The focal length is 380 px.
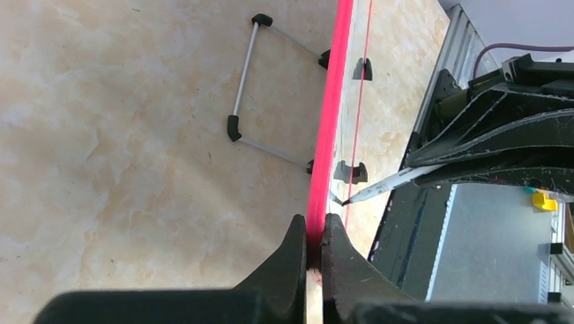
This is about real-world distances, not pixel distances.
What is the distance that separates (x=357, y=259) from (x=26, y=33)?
0.315 meters

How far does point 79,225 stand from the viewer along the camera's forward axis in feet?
0.948

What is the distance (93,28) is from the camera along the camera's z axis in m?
0.328

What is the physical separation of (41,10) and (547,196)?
0.947 m

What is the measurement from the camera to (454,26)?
756 mm

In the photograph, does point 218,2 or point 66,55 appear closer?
point 66,55

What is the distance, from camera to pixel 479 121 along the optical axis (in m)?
0.245

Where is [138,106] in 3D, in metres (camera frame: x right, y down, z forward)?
(-0.125, -0.047, 0.336)

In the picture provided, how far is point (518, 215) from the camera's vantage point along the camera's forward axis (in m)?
0.746

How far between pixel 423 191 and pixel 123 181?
0.418 meters

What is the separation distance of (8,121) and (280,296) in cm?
28.6

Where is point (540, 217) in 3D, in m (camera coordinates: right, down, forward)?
(0.580, 0.128, 0.819)

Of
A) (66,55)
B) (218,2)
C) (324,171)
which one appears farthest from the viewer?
(218,2)

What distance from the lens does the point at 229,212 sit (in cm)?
36.4

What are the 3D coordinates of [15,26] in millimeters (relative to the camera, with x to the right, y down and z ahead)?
(-197, -98, 295)

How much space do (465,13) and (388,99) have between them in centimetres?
40.4

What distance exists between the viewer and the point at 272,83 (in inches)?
17.01

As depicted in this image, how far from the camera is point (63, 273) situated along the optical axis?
0.276 metres

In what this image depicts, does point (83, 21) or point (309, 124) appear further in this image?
point (309, 124)

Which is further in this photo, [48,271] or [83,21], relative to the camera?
[83,21]

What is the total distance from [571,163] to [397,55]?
440mm

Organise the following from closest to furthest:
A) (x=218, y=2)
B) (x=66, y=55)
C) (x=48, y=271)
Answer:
(x=48, y=271) → (x=66, y=55) → (x=218, y=2)

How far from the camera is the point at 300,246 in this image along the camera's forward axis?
10.6 centimetres
